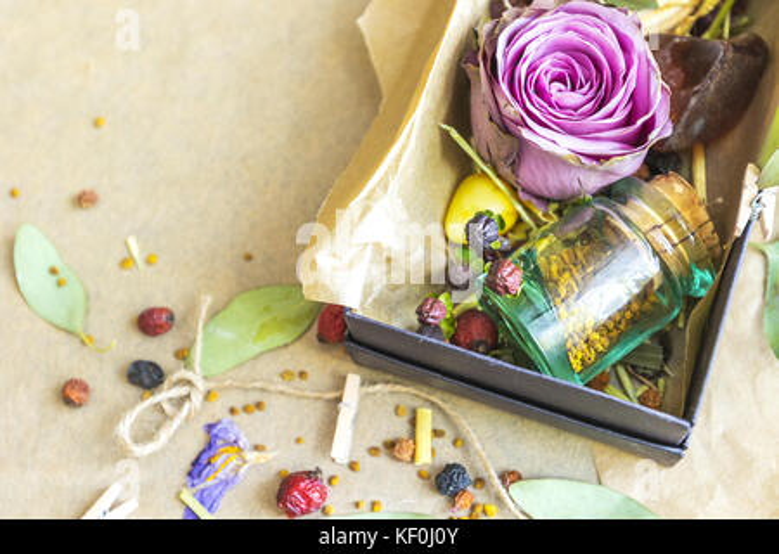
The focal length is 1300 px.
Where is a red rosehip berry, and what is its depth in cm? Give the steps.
Pixel: (302, 494)
Endpoints: (279, 508), (321, 480)
Apparent span = √((321 − 279)² + (508 − 480)²) = 50 px
Real span ≈ 1.4 cm
Distance from the camera = focal length × real span / apparent span = 1300 × 1.4 / 50 = 36.4 cm
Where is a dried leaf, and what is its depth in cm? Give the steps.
Pixel: (575, 501)
Endpoints: (509, 494), (656, 516)
Apparent span = √((656 − 509)² + (516 − 494)²) = 149 px
Real span ≈ 4.2 cm
Distance from the camera = focal length × real span / apparent span = 1300 × 4.2 / 149 = 36.6 cm
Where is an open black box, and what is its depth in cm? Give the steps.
Pixel: (544, 388)
Endpoints: (350, 354), (703, 388)
Apparent span = √((703 − 350)² + (388 − 354)²) = 355 px
Real span ≈ 9.5 cm
Distance from the camera = focal length × real span / apparent span = 1300 × 9.5 / 355 = 34.8 cm
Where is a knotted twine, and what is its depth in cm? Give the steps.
Pixel: (196, 390)
Endpoints: (134, 407), (480, 442)
Apparent span = √((480 − 134)² + (442 − 407)²) = 348 px
Real span ≈ 10.0 cm
Distance from the camera = focal length × real span / apparent span = 1300 × 10.0 / 348 = 37.4 cm
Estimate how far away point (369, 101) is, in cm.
41.1
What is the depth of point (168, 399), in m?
0.376
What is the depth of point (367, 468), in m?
0.369
